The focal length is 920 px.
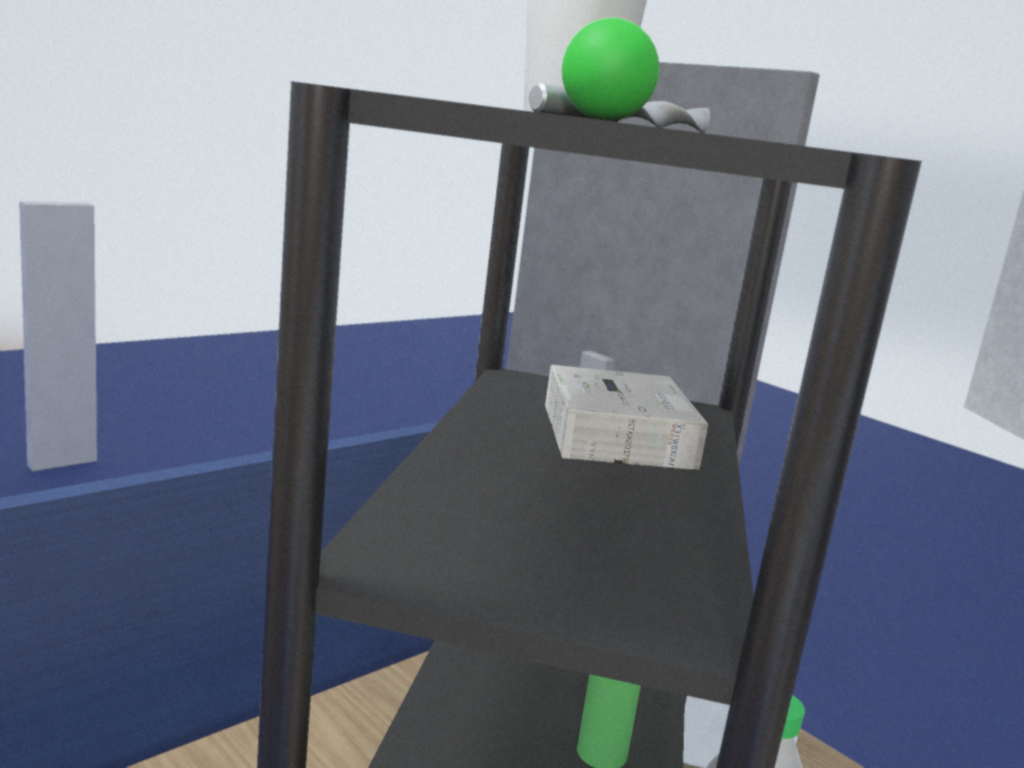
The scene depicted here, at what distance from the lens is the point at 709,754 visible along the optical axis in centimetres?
78.5

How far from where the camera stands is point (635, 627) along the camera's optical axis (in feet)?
1.04

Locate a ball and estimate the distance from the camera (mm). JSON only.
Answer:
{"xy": [610, 69], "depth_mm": 355}

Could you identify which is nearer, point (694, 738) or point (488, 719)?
point (488, 719)

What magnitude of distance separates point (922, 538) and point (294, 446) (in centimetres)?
370.8

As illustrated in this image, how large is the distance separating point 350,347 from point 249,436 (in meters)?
1.54

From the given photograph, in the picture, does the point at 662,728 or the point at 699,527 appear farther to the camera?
the point at 662,728

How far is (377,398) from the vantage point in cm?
438.4

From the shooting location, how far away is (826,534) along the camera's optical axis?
0.27 meters

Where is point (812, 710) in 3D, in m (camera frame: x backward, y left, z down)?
(-2.380, -0.781, 0.849)

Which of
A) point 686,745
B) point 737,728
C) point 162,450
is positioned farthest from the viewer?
point 162,450

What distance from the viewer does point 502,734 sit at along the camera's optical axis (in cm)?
51.2

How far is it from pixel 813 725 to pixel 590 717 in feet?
6.83

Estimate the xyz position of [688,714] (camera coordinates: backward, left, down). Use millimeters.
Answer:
(-828, -160, 299)

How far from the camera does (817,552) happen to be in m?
0.27

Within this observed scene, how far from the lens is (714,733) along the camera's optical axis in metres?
0.81

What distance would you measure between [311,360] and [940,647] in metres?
2.94

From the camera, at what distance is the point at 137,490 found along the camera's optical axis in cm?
74.8
